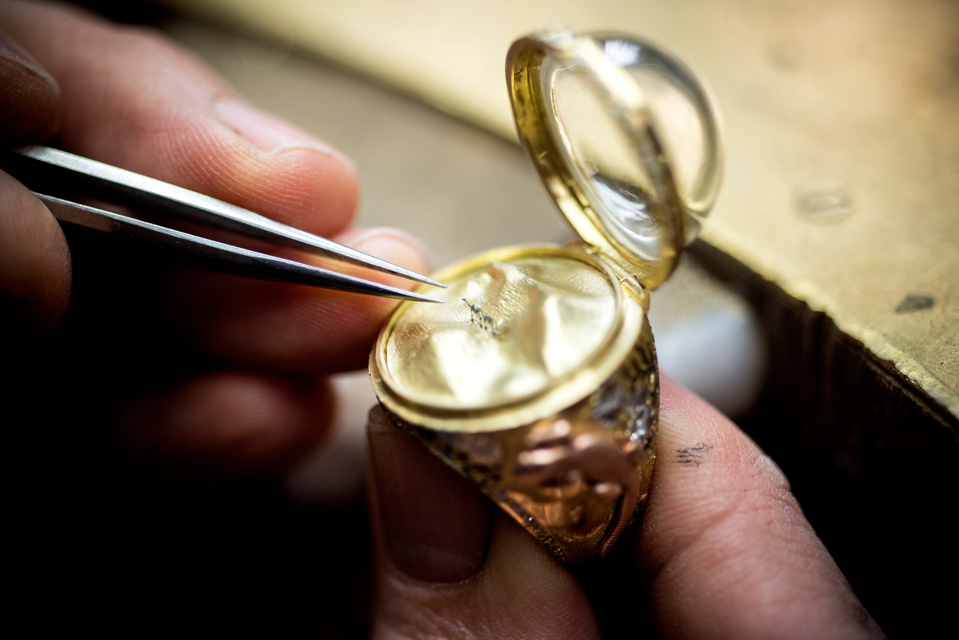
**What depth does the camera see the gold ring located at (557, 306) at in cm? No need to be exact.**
6

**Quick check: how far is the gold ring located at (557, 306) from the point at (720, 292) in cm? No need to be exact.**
4

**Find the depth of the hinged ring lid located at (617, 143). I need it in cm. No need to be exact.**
6

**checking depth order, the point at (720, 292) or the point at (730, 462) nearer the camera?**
point at (730, 462)

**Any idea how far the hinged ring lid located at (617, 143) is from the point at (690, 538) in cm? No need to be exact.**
3

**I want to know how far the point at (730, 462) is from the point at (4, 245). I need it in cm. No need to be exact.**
6

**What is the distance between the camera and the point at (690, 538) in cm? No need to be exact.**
6

